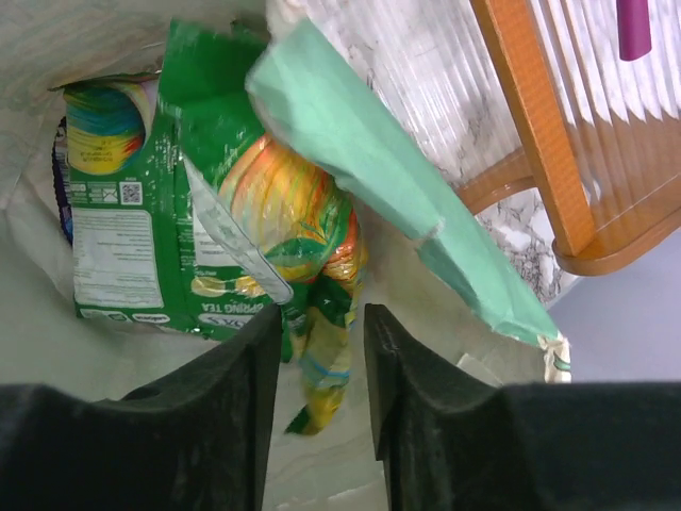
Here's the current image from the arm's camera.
Looking at the point at (601, 269) and the point at (132, 316), the one further back is the point at (132, 316).
Looking at the point at (542, 147) and the point at (42, 301), the one further back is the point at (42, 301).
Judging by eye, the point at (42, 343) is 203 mm from the camera.
From the viewpoint of this photo, the point at (86, 166) is 217 mm away.
The camera depth at the point at (612, 247) is 209 mm.
The real-world distance between the point at (601, 269) and the point at (612, 247) is approximately 13 mm.
